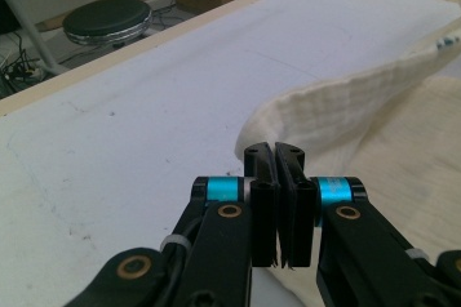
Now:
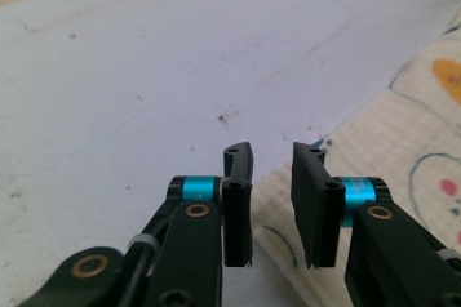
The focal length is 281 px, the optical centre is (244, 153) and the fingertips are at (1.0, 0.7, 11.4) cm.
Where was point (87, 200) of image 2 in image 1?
[138, 239]
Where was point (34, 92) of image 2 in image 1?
[89, 160]
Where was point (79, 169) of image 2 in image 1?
[130, 216]
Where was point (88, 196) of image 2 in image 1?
[138, 236]
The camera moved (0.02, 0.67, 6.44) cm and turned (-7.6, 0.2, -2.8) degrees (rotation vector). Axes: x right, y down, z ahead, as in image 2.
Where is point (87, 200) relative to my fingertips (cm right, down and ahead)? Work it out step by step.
In image 1: (138, 239)
Lens distortion: small
Without the rotation = (138, 239) rotated by (7.6, -0.2, 2.8) degrees = (137, 195)
Parallax in x = 137 - 87 = 50 px
Pixels from centre = 137 - 244 = -107 px
Depth = (focal length * move right - pixels from centre * move ahead) / parallax = (281 * 0.02 - (-107) * 6.44) / 50 = (5.62 - (-689.08)) / 50 = 694.7 / 50 = 13.9 cm
Right of the camera = (x - centre x) * depth / focal length = (87 - 244) * 13.9 / 281 = -7.8 cm
Down from the camera = (y - centre y) * depth / focal length = (200 - 153) * 13.9 / 281 = 2.3 cm
Offset = (right, down, depth) - fingertips = (-7.8, 2.3, 13.9) - (1.0, 0.7, 11.4) = (-8.8, 1.6, 2.5) cm
Would the fingertips close on that exact spot? no
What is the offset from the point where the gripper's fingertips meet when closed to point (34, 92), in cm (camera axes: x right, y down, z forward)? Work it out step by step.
In image 1: (89, 160)
Lens distortion: small
Without the rotation = (89, 160) rotated by (7.6, -0.2, 2.8) degrees = (87, 115)
Parallax in x = 87 - 34 = 53 px
Pixels from centre = 87 - 244 = -157 px
Depth = (focal length * move right - pixels from centre * move ahead) / parallax = (281 * 0.02 - (-157) * 6.44) / 53 = (5.62 - (-1011.08)) / 53 = 1016.7 / 53 = 19.2 cm
Right of the camera ≈ -14.5 cm
Down from the camera ≈ -4.2 cm
Offset = (right, down, depth) - fingertips = (-14.5, -4.2, 19.2) - (1.0, 0.7, 11.4) = (-15.5, -4.9, 7.8) cm
Would the fingertips close on that exact spot? no
